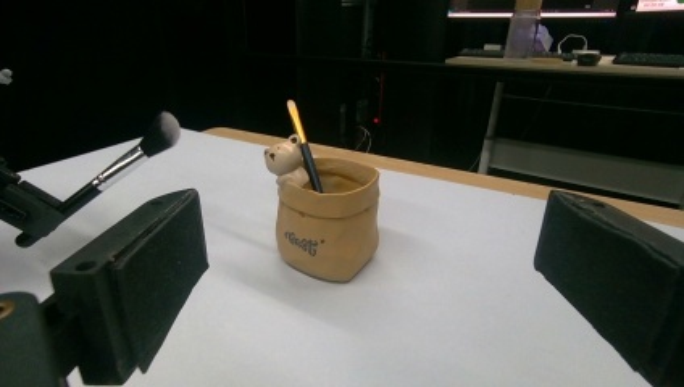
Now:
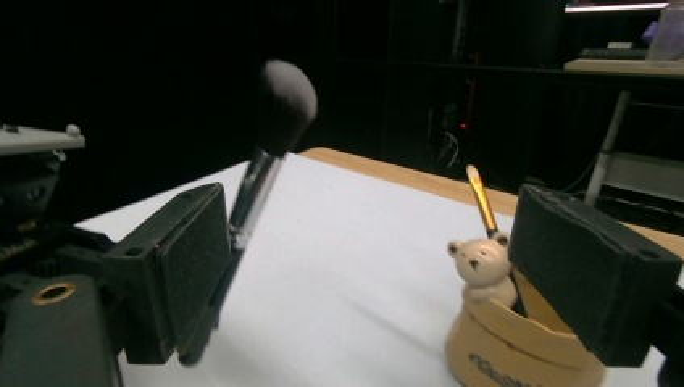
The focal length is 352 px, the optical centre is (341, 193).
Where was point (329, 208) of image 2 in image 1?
[214, 168]
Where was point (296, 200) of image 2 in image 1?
[184, 164]
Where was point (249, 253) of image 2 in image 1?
[131, 202]
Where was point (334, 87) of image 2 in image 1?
[247, 81]
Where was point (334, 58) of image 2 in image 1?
[245, 53]
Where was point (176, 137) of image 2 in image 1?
[75, 129]
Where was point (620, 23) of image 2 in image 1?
[493, 29]
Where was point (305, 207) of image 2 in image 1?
[192, 168]
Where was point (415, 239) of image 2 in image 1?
hidden
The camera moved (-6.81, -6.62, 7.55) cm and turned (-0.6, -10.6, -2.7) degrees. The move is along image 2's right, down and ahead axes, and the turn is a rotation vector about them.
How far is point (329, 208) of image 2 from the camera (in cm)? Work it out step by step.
Same point in image 1: (214, 168)
Lens distortion: small
Without the rotation = (214, 168) rotated by (0.6, 10.6, 2.7) degrees = (285, 161)
Shift in y = 161 − 208 = -47 px
Pixels from centre = 161 − 193 = -32 px
Depth = (focal length × move down − pixels from centre × move ahead) / shift = (352 × (-6.62) − (-32) × 7.55) / (-47) = (-2330.24 − (-241.6)) / (-47) = -2088.64 / (-47) = 44.4 cm
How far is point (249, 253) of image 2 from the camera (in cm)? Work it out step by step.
Same point in image 1: (131, 202)
Lens distortion: small
Without the rotation = (131, 202) rotated by (0.6, 10.6, 2.7) degrees = (211, 190)
Shift in y = 190 − 253 = -63 px
Pixels from centre = 190 − 193 = -3 px
Depth = (focal length × move down − pixels from centre × move ahead) / shift = (352 × (-6.62) − (-3) × 7.55) / (-63) = (-2330.24 − (-22.65)) / (-63) = -2307.59 / (-63) = 36.6 cm
